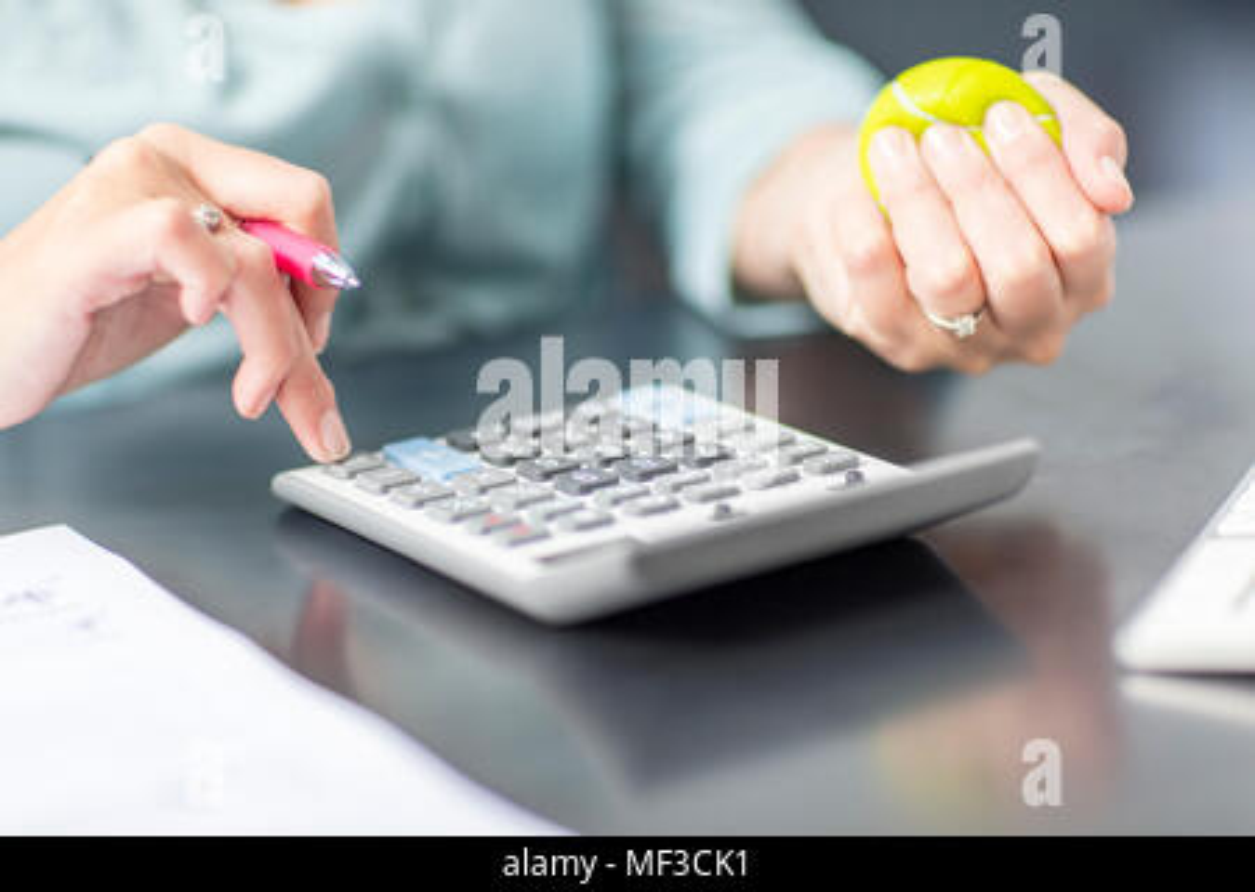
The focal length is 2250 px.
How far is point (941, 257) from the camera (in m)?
0.65
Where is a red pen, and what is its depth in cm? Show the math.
Position in the image: (302, 255)
Edge pixels: (241, 221), (358, 285)
Size in the image = √((358 − 241)² + (285 − 221)²) = 133 px
Real size ≈ 3.7 cm
Distance from the camera = focal length × real size / size in the image = 2250 × 3.7 / 133 = 62.6 cm
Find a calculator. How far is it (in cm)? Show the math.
Position in the image: (637, 497)
Edge pixels: (280, 497), (1027, 480)
Size in the image = √((1027 − 280)² + (497 − 480)²) = 747 px
Real size ≈ 19.1 cm
Distance from the camera = focal length × real size / size in the image = 2250 × 19.1 / 747 = 57.5 cm
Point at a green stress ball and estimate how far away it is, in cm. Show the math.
Position in the image: (949, 101)
Edge pixels: (863, 121), (1036, 90)
Size in the image = √((1036 − 863)² + (121 − 90)²) = 176 px
Real size ≈ 5.1 cm
Distance from the camera = focal length × real size / size in the image = 2250 × 5.1 / 176 = 65.2 cm
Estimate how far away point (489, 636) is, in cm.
53.8
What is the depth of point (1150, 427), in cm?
67.9
